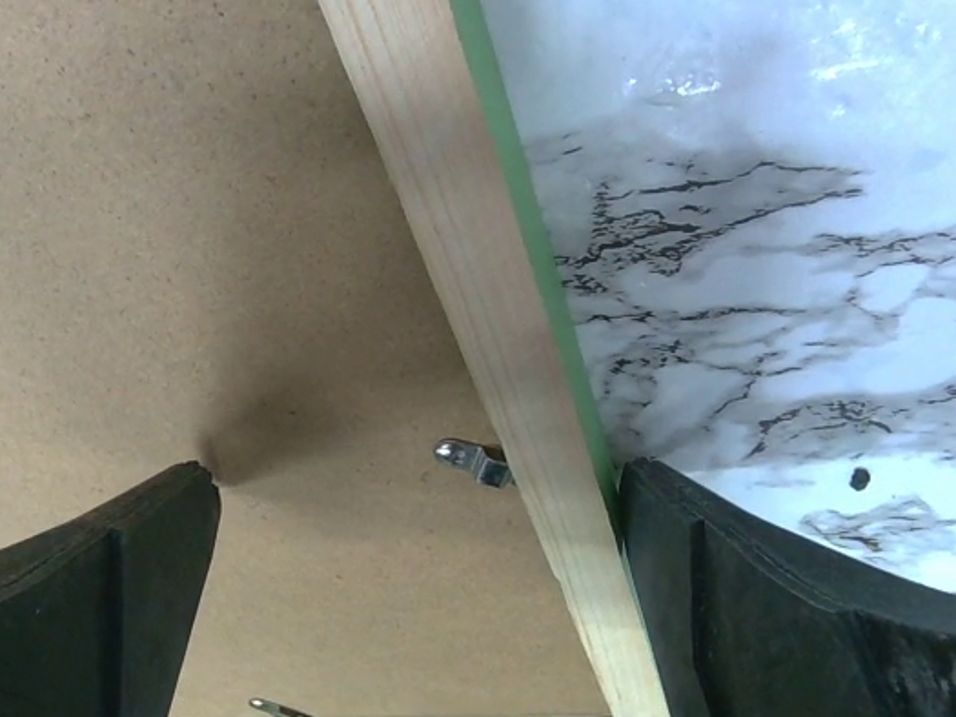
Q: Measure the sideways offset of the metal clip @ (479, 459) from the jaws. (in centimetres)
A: Right 1.3 cm
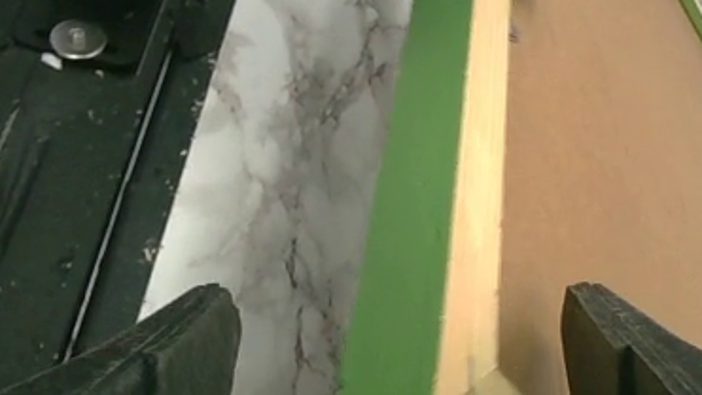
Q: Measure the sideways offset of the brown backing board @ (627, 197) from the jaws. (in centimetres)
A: Right 7.3 cm
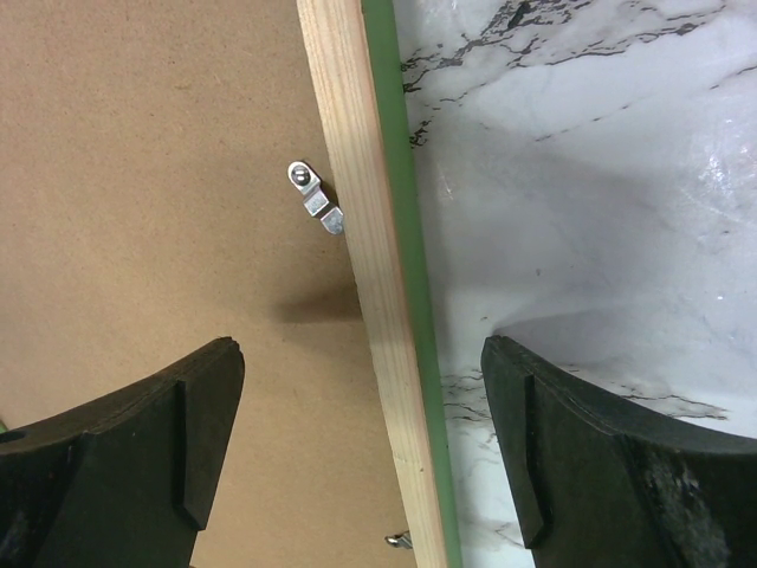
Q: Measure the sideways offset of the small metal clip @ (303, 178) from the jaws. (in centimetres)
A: Left 1.7 cm
